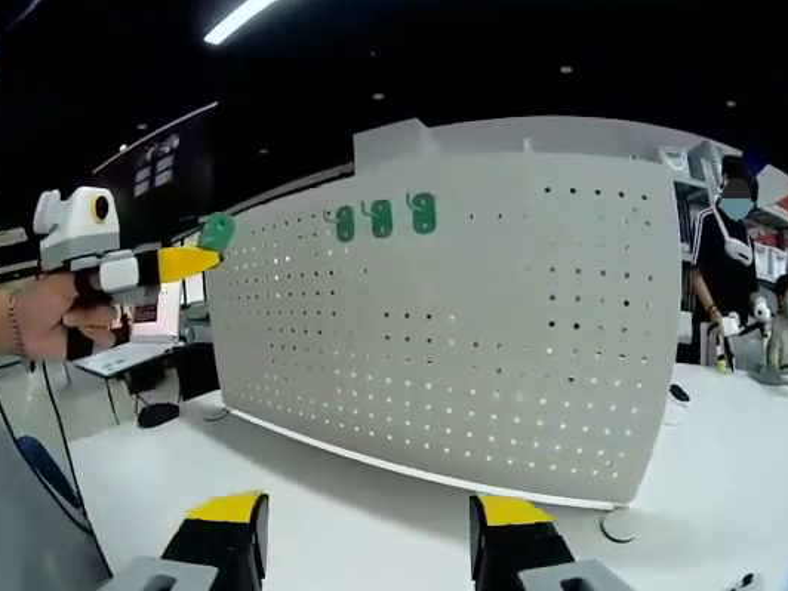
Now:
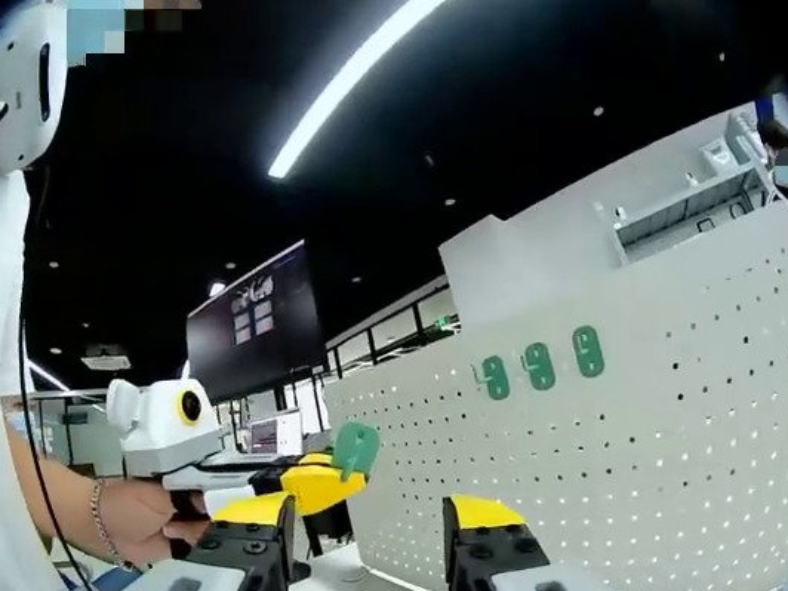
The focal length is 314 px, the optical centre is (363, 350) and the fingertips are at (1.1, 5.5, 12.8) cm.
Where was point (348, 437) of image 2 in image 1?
[212, 224]
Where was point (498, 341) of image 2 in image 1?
[353, 195]
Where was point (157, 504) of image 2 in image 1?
[63, 291]
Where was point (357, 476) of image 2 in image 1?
[214, 253]
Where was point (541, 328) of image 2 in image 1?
[389, 187]
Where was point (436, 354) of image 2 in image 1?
[300, 201]
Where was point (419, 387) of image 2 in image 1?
[283, 227]
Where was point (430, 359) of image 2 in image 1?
[295, 204]
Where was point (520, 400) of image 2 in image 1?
[361, 244]
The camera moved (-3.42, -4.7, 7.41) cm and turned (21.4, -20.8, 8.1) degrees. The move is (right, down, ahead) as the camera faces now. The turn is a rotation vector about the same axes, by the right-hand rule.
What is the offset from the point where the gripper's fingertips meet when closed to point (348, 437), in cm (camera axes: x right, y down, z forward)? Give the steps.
Same point in image 1: (212, 224)
Lens distortion: too large to triangulate
Depth by eye ≈ 18.4 cm
Right of the camera = (x - centre x) * depth / focal length = (348 - 363) * 18.4 / 314 = -0.9 cm
Down from the camera = (y - centre y) * depth / focal length = (437 - 350) * 18.4 / 314 = 5.1 cm
From the fingertips = (right, down, depth) - fingertips = (-0.9, 5.1, 18.4) - (1.1, 5.5, 12.8) = (-2.0, -0.4, 5.6) cm
Between the fingers? no
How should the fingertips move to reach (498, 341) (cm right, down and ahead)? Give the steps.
Same point in image 1: (353, 195)
Lens distortion: too large to triangulate
Depth by eye ≈ 29.8 cm
Right of the camera ≈ 13.7 cm
Down from the camera ≈ -1.0 cm
From the fingertips = (right, down, depth) - fingertips = (13.7, -1.0, 29.8) - (1.1, 5.5, 12.8) = (12.6, -6.5, 17.0) cm
Between the fingers? no
